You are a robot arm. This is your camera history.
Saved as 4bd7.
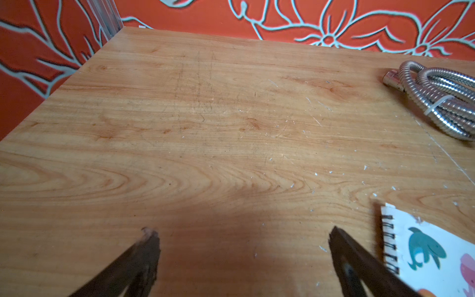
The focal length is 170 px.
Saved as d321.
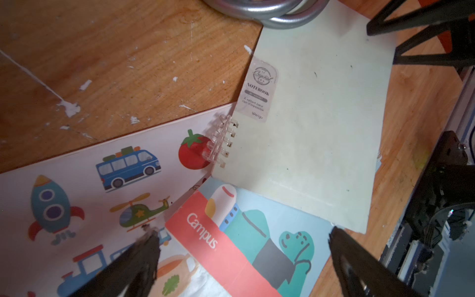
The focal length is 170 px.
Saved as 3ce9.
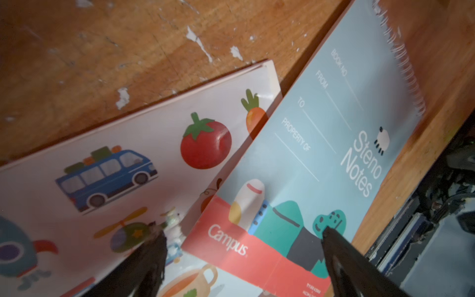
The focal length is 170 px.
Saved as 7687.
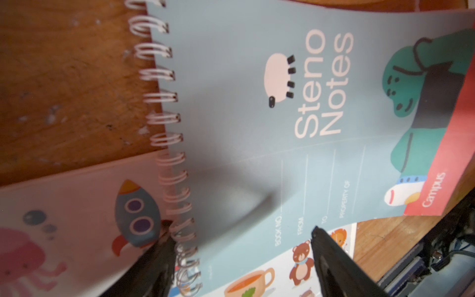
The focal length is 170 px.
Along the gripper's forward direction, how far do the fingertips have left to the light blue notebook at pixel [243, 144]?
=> 0.020 meters
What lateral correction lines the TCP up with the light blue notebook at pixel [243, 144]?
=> 0.003 meters right
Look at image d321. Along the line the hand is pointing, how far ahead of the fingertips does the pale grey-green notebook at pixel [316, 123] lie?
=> 0.119 meters
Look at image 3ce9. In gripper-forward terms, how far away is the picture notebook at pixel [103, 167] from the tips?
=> 0.012 meters
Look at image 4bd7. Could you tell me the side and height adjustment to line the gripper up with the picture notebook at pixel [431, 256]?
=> 0.162 meters right / 0.054 meters down
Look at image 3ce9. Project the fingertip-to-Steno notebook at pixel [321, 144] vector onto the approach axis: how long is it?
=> 0.062 meters
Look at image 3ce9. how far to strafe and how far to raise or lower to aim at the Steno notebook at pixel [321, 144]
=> 0.069 meters right / 0.026 meters up
